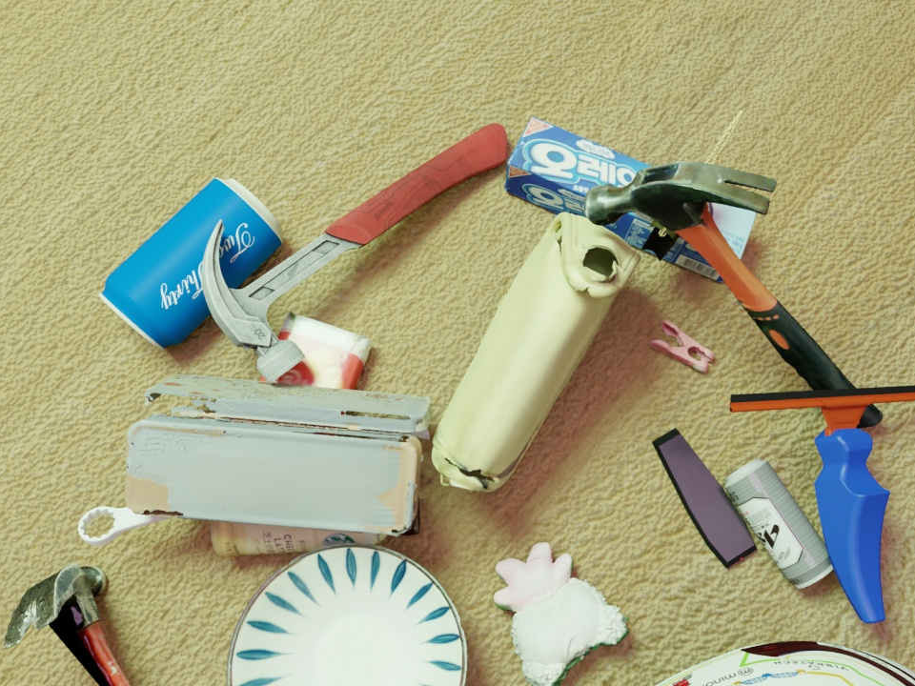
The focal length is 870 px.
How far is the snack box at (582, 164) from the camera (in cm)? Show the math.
Edge pixels: (526, 124), (756, 215)
Actual span ≈ 22.6 cm
Span in the image = √((756 - 526)² + (215 - 124)²) = 247 px
Depth = focal length × actual span / span in the image = 870 × 22.6 / 247 = 79.6 cm
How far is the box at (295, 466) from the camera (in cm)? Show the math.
Edge pixels: (127, 441), (419, 468)
Actual span ≈ 22.9 cm
Span in the image = √((419 - 127)² + (468 - 441)²) = 293 px
Depth = focal length × actual span / span in the image = 870 × 22.9 / 293 = 68.0 cm
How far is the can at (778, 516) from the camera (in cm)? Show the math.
Edge pixels: (739, 467), (819, 581)
Actual span ≈ 11.8 cm
Span in the image = √((819 - 739)² + (581 - 467)²) = 139 px
Depth = focal length × actual span / span in the image = 870 × 11.8 / 139 = 73.9 cm
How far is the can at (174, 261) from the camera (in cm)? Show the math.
Edge pixels: (129, 325), (258, 200)
Actual span ≈ 15.4 cm
Span in the image = √((258 - 129)² + (325 - 200)²) = 180 px
Depth = focal length × actual span / span in the image = 870 × 15.4 / 180 = 74.4 cm
